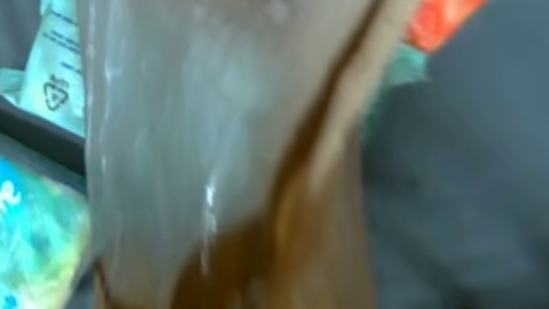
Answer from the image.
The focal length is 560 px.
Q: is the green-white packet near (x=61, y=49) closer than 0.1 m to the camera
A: No.
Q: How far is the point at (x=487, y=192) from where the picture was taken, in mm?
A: About 202 mm.
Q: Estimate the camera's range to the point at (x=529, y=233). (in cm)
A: About 20.4 cm.
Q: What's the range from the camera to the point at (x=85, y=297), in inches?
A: About 8.3 in.
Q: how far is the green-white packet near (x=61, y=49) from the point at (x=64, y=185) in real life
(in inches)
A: About 1.8 in.
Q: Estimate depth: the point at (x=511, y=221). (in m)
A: About 0.203 m.
